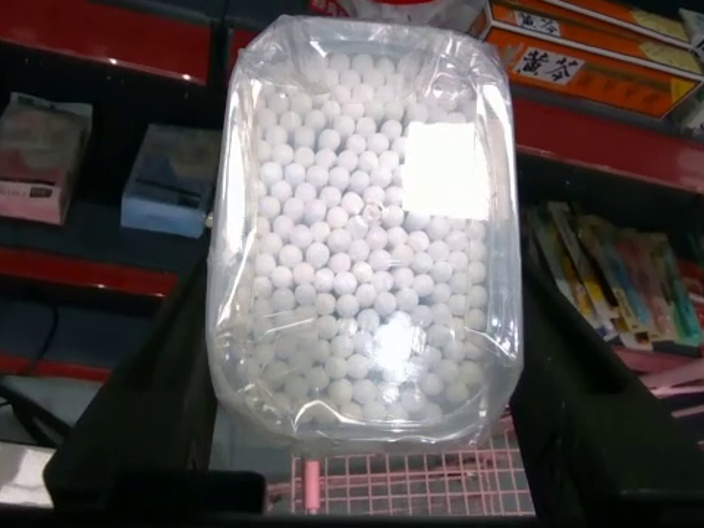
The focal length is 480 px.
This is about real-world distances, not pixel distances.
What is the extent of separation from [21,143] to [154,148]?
19.0cm

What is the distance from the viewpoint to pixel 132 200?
66.5cm

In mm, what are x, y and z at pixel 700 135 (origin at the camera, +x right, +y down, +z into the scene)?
(299, -111, 432)

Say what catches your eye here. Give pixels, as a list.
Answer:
- pink wire cart (420, 484)

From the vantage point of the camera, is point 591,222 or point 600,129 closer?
point 600,129

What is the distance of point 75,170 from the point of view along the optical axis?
0.679 m

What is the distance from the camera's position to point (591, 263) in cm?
86.6

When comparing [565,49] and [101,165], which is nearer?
[565,49]

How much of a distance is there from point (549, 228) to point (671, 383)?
413 mm

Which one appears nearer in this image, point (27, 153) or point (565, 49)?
point (565, 49)

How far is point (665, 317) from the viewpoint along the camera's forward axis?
865 mm

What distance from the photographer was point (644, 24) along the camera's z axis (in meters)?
0.409

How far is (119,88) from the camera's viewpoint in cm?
76.3

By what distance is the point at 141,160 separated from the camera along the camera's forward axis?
699mm

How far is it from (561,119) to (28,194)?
662mm

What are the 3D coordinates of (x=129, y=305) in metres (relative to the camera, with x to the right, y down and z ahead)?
(-0.471, 0.090, 0.977)

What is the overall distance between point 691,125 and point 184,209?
594 mm

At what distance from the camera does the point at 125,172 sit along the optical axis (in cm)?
73.0
